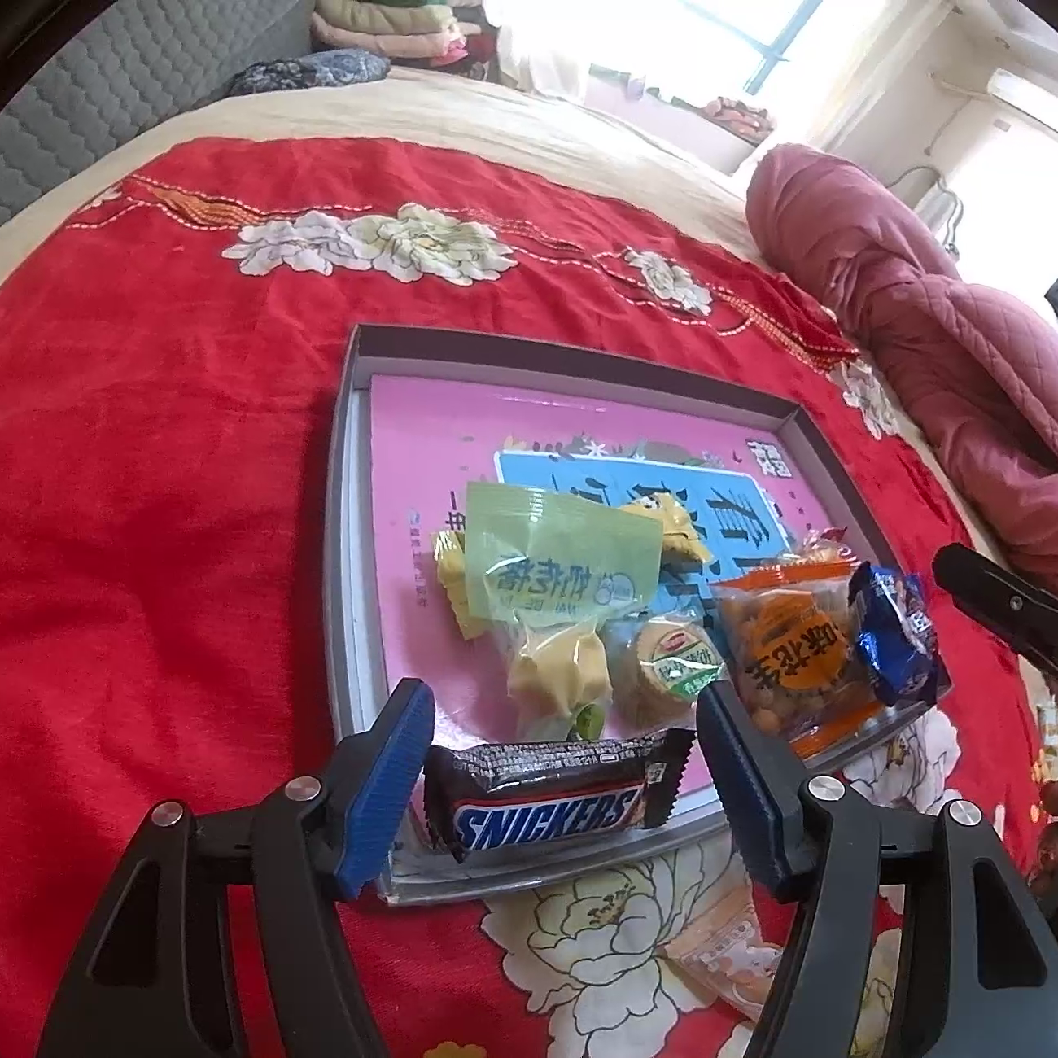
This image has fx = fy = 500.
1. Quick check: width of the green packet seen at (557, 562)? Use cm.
roughly 4.4 centimetres
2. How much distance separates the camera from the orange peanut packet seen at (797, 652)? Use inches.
roughly 7.3 inches
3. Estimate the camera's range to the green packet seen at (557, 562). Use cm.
roughly 15.7 centimetres
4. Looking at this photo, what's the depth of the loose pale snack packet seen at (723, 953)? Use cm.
roughly 13.1 centimetres
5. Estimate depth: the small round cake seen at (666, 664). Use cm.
roughly 16.8 centimetres
